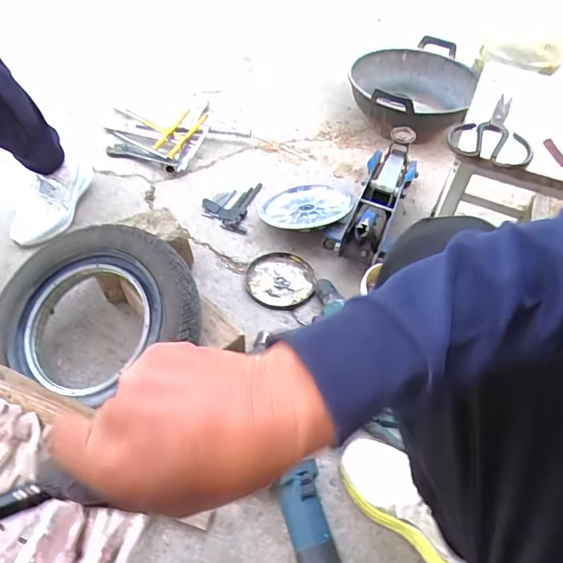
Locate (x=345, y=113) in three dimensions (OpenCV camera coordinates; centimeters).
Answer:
(18.3, -47.8, 130.3)

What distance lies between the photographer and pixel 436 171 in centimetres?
118.0

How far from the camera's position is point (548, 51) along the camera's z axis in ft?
4.151

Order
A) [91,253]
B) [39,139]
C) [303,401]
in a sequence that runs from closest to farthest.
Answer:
[303,401], [91,253], [39,139]

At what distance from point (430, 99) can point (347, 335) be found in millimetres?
1243

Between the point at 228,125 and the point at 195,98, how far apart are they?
219 mm

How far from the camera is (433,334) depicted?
239mm

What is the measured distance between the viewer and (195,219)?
105.0 centimetres

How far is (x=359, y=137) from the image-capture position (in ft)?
4.230

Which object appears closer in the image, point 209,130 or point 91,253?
point 91,253

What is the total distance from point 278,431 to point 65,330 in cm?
73.5

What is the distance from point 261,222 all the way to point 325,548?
647mm

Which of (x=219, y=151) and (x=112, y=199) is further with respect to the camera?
(x=219, y=151)

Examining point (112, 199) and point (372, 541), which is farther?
point (112, 199)

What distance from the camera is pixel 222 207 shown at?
1070 millimetres

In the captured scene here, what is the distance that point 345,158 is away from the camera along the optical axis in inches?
47.36

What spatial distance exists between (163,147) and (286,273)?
0.498m

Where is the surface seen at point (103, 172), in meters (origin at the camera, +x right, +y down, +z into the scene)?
(-0.440, -0.269, 1.128)

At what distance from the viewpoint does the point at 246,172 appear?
112.7 cm

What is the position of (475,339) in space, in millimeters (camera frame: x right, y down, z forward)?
(111, 33, 262)

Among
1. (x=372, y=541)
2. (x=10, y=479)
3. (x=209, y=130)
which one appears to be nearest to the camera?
(x=10, y=479)

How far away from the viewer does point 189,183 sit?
110.8 cm

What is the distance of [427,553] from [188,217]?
2.576 ft
